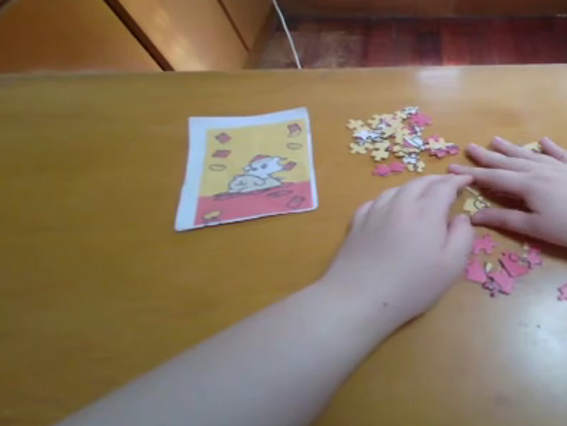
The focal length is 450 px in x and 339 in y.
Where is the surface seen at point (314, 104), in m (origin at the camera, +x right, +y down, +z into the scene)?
(0.024, -0.143, 0.468)

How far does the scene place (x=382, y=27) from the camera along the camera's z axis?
1.573m

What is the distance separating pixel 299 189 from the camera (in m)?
0.411

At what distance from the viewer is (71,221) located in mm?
441

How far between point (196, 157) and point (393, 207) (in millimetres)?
218

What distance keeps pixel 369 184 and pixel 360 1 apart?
5.286 feet

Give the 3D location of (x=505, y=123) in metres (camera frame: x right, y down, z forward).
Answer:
(0.203, -0.107, 0.392)

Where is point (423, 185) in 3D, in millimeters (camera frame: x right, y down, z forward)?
(94, -22, 319)

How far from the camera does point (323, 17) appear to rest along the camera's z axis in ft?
5.475

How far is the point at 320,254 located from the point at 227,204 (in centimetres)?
10.0

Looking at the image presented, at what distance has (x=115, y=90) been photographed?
0.560 m

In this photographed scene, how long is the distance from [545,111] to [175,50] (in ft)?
3.243

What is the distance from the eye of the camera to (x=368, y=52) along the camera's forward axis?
153.4cm

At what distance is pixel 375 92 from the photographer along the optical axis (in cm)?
46.3

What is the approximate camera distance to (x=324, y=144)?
0.433 m

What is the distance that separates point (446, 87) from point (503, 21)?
143.1cm

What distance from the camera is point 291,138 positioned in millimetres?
447
